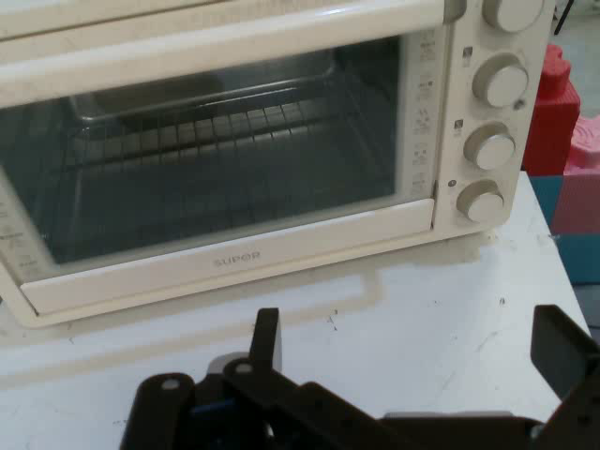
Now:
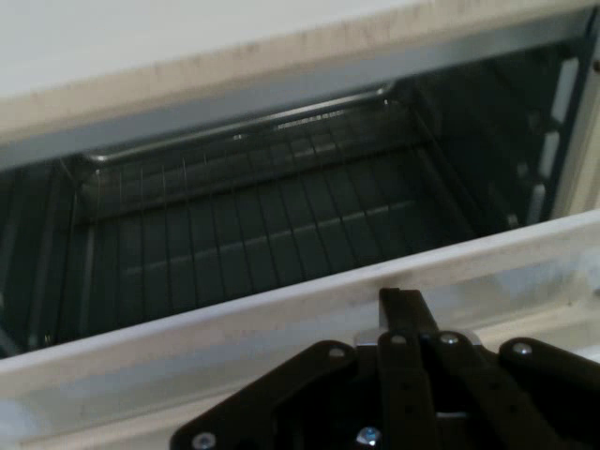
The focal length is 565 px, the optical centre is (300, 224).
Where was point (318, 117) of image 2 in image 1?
[271, 92]
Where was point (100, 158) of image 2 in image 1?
[89, 119]
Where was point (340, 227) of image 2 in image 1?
[283, 177]
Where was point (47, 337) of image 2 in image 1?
[43, 238]
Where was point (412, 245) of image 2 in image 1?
[335, 185]
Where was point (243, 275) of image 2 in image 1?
[201, 204]
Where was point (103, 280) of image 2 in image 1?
[88, 207]
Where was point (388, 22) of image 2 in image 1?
out of view
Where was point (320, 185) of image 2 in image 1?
[268, 143]
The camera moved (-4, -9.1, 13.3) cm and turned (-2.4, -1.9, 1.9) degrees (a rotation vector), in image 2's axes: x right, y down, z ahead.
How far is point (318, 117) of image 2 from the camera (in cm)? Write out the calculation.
In image 1: (271, 92)
Lens distortion: small
Without the rotation = (271, 92) rotated by (2.4, 1.9, -1.9) degrees = (285, 68)
Parallax in y = 68 - 117 = -49 px
Pixels from centre = 68 - 224 = -156 px
Depth = (focal length × move down - pixels from centre × move ahead) / parallax = (565 × (-9.1) - (-156) × 13.3) / (-49) = (-5141.5 - (-2074.8)) / (-49) = -3066.7 / (-49) = 62.6 cm
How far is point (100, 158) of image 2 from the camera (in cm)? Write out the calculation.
In image 1: (89, 119)
Lens distortion: small
Without the rotation = (89, 119) rotated by (2.4, 1.9, -1.9) degrees = (105, 102)
Parallax in y = 102 - 158 = -56 px
Pixels from centre = 102 - 224 = -122 px
Depth = (focal length × move down - pixels from centre × move ahead) / parallax = (565 × (-9.1) - (-122) × 13.3) / (-56) = (-5141.5 - (-1622.6)) / (-56) = -3518.9 / (-56) = 62.8 cm
